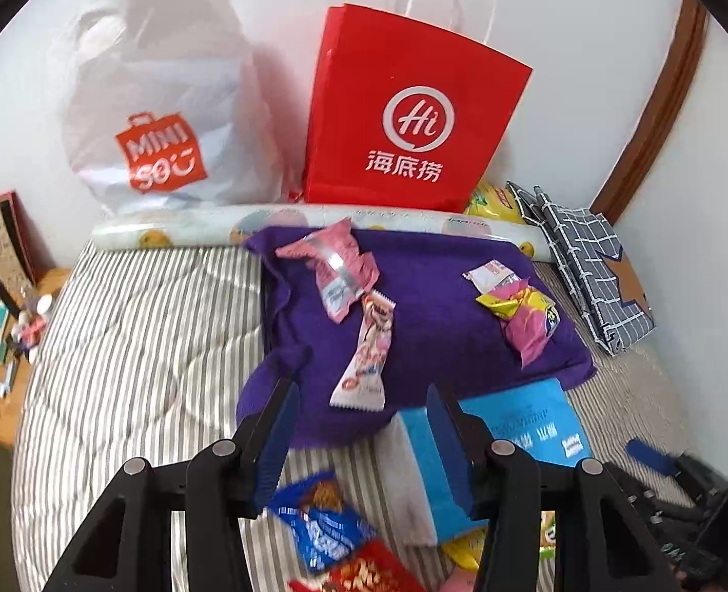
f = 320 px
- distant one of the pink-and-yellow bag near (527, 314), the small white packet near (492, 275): small white packet
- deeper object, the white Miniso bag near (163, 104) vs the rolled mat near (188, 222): rolled mat
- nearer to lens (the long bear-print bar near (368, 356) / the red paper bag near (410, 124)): long bear-print bar
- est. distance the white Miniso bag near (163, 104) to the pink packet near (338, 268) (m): 0.23
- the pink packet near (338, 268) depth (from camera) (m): 0.27
